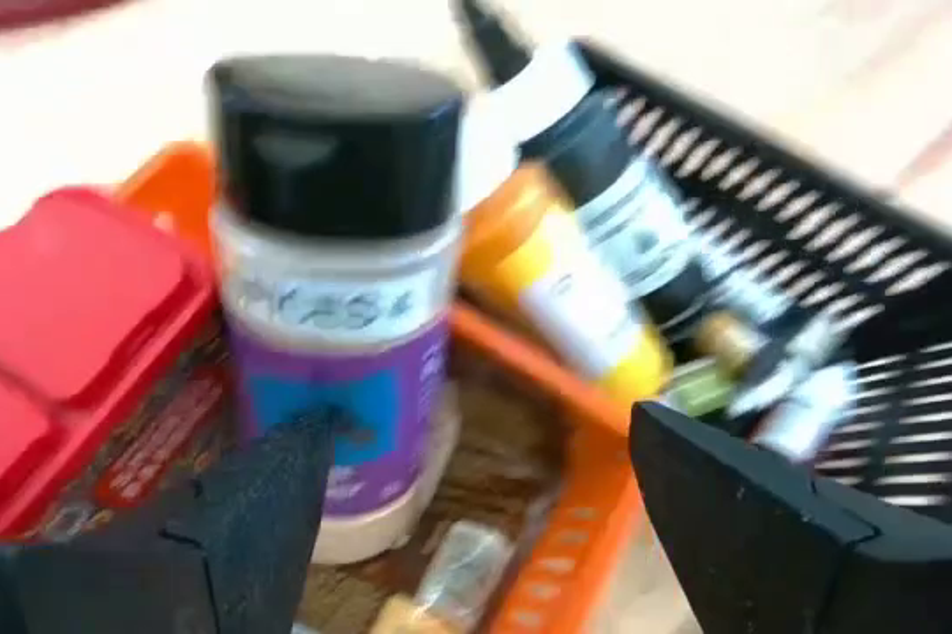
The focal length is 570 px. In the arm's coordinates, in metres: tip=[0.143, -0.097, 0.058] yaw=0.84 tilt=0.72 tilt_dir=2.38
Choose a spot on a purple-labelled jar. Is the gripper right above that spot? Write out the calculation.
Purple-labelled jar: pixel (335, 302)
Where the gripper would land: (463, 446)
Gap right in the picture ~ -0.025 m
Gap up in the picture ~ 0.013 m
Picture right, in the arm's axes = (cos(yaw), sin(yaw)) = (cos(0.84), sin(0.84)) = (0.667, 0.745)
Picture up, in the arm's axes = (-sin(yaw), cos(yaw)) = (-0.745, 0.667)
Move = gap right * picture right + gap up * picture up = -0.025 * (0.667, 0.745) + 0.013 * (-0.745, 0.667) = (-0.026, -0.010) m
Target = tip + move = (0.143, -0.097) + (-0.026, -0.010) = (0.117, -0.107) m
Length of the move = sqrt((-0.026)**2 + (-0.010)**2) = 0.028 m
Lined up (within 0.02 m)? 0.028 >= 0.02, so no
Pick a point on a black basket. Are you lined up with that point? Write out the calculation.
Black basket: pixel (843, 317)
Where the gripper would land: (463, 446)
Gap right in the picture ~ 0.116 m
Gap up in the picture ~ 0.041 m
Picture right, in the arm's axes = (cos(yaw), sin(yaw)) = (cos(0.84), sin(0.84)) = (0.667, 0.745)
Picture up, in the arm's axes = (-sin(yaw), cos(yaw)) = (-0.745, 0.667)
Move = gap right * picture right + gap up * picture up = 0.116 * (0.667, 0.745) + 0.041 * (-0.745, 0.667) = (0.047, 0.114) m
Target = tip + move = (0.143, -0.097) + (0.047, 0.114) = (0.190, 0.017) m
Length of the move = sqrt(0.047**2 + 0.114**2) = 0.123 m
Lined up (within 0.02 m)? 0.123 >= 0.02, so no
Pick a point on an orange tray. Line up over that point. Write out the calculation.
Orange tray: pixel (563, 527)
Where the gripper would land: (463, 446)
Gap right in the picture ~ 0.022 m
Gap up in the picture ~ -0.018 m
Picture right, in the arm's axes = (cos(yaw), sin(yaw)) = (cos(0.84), sin(0.84)) = (0.667, 0.745)
Picture up, in the arm's axes = (-sin(yaw), cos(yaw)) = (-0.745, 0.667)
Move = gap right * picture right + gap up * picture up = 0.022 * (0.667, 0.745) + (-0.018) * (-0.745, 0.667) = (0.028, 0.004) m
Target = tip + move = (0.143, -0.097) + (0.028, 0.004) = (0.171, -0.093) m
Length of the move = sqrt(0.028**2 + 0.004**2) = 0.028 m
Lined up before moving (within 0.02 m)? 0.028 >= 0.02, so no
